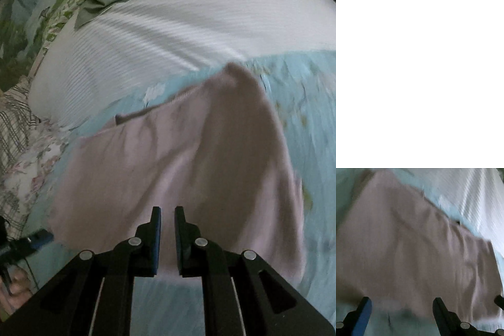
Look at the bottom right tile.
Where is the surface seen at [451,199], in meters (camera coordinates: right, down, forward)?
(0.124, -0.201, 0.473)

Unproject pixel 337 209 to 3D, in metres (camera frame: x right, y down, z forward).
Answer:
(-0.128, -0.071, 0.173)

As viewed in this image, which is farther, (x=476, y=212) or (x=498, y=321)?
(x=476, y=212)

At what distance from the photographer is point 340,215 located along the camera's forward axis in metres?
0.172

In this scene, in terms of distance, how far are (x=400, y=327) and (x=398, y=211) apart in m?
0.192

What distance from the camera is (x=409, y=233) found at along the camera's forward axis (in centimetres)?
21.7

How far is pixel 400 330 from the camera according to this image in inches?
5.70

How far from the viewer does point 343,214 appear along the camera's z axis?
176mm

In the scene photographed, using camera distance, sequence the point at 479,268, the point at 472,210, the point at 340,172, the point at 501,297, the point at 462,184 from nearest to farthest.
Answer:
the point at 340,172 → the point at 501,297 → the point at 479,268 → the point at 462,184 → the point at 472,210

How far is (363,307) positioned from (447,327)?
2.50 inches

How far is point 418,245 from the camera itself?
0.705ft

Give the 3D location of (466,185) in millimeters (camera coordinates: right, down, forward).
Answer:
(180, -248, 430)

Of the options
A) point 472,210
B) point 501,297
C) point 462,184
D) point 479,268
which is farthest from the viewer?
point 472,210

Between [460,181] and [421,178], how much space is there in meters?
0.142

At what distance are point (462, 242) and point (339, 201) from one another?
0.300 metres

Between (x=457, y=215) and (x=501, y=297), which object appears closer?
(x=501, y=297)

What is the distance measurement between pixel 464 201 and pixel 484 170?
16.0cm

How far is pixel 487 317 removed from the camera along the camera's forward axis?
0.273 meters

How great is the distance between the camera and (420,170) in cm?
39.5

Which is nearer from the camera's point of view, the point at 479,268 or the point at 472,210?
the point at 479,268

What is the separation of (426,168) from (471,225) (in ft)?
0.949

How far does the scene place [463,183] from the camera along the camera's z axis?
1.389ft

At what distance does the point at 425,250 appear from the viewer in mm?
219
